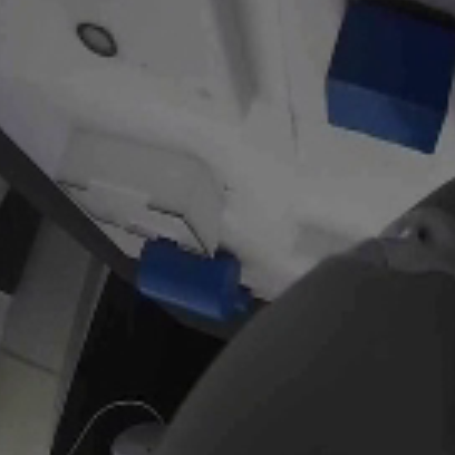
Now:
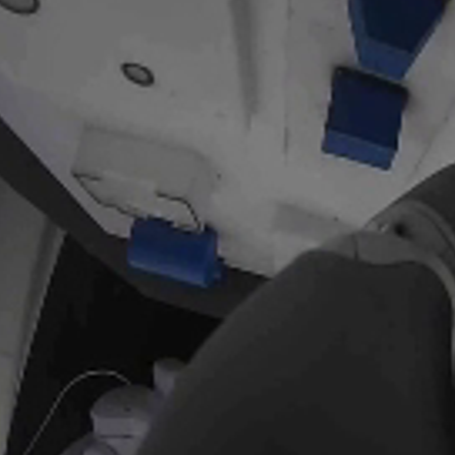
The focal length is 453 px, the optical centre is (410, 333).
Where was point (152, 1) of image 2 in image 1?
out of view
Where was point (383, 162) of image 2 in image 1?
[421, 141]
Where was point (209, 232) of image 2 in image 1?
[224, 257]
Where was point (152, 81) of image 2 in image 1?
[115, 50]
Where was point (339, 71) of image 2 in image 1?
out of view
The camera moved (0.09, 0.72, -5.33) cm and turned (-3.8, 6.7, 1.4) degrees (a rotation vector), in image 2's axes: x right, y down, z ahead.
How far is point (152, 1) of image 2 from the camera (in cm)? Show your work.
In image 1: out of view, so can't triangulate
Estimated depth ~ 10.1 cm
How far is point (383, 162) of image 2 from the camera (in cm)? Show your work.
In image 1: (421, 141)
Lens distortion: too large to triangulate
Estimated depth ~ 12.9 cm
